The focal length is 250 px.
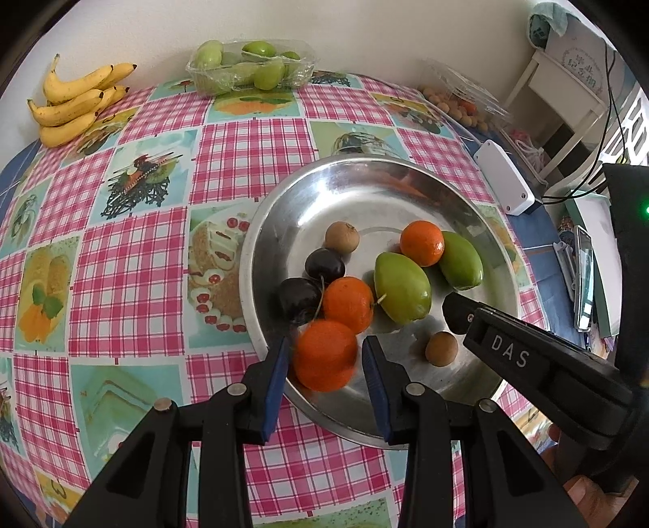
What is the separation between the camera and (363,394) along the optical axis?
156mm

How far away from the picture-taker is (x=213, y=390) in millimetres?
140

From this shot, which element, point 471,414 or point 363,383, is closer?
point 471,414

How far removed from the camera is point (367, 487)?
0.128 m

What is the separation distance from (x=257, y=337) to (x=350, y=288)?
2.43 inches

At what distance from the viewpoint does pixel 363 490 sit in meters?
0.127

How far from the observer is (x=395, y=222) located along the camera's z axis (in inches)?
8.55

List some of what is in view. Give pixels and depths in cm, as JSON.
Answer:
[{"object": "steel bowl", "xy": [365, 183], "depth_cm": 21.4}, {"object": "blurred orange", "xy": [325, 355], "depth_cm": 10.7}, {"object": "white box", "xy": [503, 183], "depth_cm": 26.6}]

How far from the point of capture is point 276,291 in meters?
0.161

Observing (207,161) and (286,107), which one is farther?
(286,107)

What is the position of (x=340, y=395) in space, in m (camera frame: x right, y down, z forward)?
(0.011, 0.074, 0.148)

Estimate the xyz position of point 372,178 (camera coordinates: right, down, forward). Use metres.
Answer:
(0.046, -0.092, 0.213)

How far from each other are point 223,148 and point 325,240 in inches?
6.02

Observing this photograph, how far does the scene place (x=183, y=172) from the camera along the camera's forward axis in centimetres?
19.9

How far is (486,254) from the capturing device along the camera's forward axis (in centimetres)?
20.5

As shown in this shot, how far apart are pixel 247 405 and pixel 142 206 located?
0.208 metres

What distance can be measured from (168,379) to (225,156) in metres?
0.206

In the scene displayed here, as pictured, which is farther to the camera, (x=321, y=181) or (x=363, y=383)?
(x=321, y=181)
